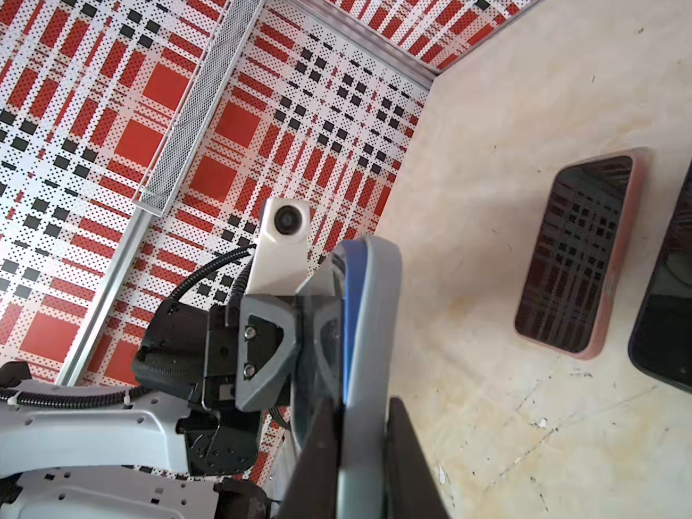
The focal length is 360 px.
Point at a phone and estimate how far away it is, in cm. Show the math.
Pixel: (563, 315)
Edges: (554, 348), (607, 156)
Apparent size = √((607 − 554)² + (348 − 156)²) = 199 px
Physical size ≈ 14.8 cm
Depth = focal length × physical size / apparent size = 360 × 14.8 / 199 = 26.8 cm
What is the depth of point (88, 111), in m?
0.655
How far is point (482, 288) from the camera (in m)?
0.375
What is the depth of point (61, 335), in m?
0.643
